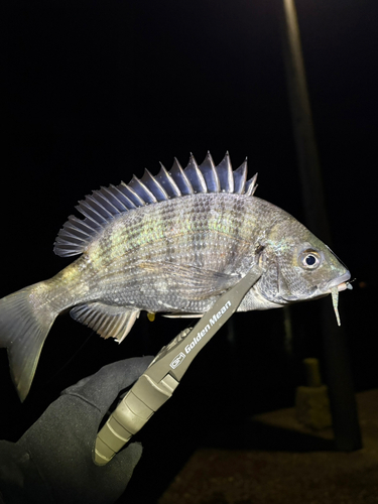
Operator: wondering how long the fish gripper tool is
No need to be exact.
Robot: 9 inches
Operator: Give the depth of the fish gripper tool relative to the camera. No need to be exact.
Robot: 18 inches
